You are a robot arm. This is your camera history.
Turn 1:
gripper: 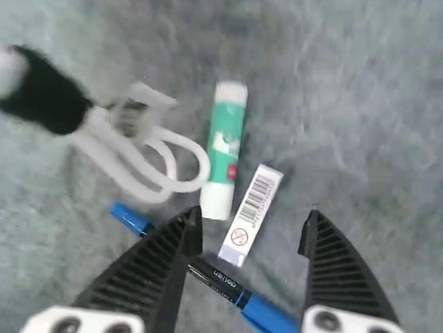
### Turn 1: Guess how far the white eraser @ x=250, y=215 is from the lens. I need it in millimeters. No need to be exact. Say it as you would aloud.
One hundred seventy-nine millimetres

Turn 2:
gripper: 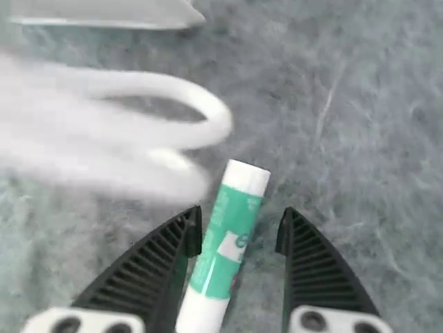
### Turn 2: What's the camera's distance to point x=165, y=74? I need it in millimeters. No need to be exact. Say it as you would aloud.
One hundred sixty-two millimetres

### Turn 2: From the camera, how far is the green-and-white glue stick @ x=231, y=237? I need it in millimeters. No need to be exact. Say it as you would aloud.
One hundred thirty-three millimetres

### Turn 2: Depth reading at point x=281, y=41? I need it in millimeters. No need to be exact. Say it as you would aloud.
One hundred fifty-four millimetres

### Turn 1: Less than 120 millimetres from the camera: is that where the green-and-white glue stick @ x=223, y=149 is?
No

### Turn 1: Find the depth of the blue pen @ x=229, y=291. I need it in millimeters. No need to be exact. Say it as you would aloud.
One hundred eighty-three millimetres

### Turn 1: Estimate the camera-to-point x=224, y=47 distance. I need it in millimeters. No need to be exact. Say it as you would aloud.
Two hundred two millimetres

